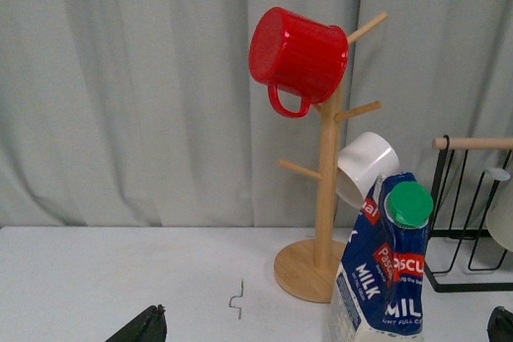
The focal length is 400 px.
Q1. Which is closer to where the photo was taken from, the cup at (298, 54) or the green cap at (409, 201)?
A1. Pretty sure it's the green cap.

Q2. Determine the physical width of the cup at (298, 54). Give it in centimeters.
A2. I'd say 8.7 cm.

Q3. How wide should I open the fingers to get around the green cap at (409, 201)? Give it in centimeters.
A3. About 3.1 cm across.

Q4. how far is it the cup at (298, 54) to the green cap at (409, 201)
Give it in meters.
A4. Just about 0.159 m.

